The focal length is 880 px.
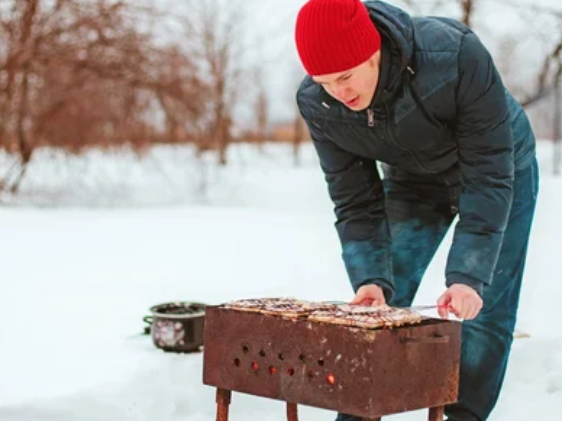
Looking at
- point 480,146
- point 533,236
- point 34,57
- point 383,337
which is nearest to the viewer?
point 383,337

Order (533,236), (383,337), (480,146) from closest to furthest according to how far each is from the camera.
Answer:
1. (383,337)
2. (480,146)
3. (533,236)

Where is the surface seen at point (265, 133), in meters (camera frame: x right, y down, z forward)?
(-0.34, -1.71, 19.63)

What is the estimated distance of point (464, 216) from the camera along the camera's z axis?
292 centimetres

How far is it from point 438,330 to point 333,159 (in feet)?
2.71

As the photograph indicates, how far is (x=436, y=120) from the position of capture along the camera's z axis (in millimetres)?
2909

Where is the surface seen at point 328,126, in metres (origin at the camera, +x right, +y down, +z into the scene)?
(0.16, -0.29, 3.02)

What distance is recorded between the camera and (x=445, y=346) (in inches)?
105

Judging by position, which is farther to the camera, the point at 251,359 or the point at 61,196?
the point at 61,196

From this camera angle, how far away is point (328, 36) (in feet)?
8.56

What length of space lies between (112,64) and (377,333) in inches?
374

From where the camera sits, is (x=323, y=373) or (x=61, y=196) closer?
(x=323, y=373)

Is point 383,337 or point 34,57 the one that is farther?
point 34,57

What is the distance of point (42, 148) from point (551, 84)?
23.3 ft

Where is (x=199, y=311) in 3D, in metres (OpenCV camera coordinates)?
(-0.47, 0.58, 5.09)

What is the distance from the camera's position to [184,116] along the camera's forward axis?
39.9 feet

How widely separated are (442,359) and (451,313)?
200mm

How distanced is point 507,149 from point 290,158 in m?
22.5

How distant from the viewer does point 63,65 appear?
11304 millimetres

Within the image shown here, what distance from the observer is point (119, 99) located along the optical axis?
12.1 metres

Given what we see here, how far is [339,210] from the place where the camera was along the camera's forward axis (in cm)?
325

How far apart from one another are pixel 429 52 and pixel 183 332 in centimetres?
243

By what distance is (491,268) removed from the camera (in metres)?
2.88
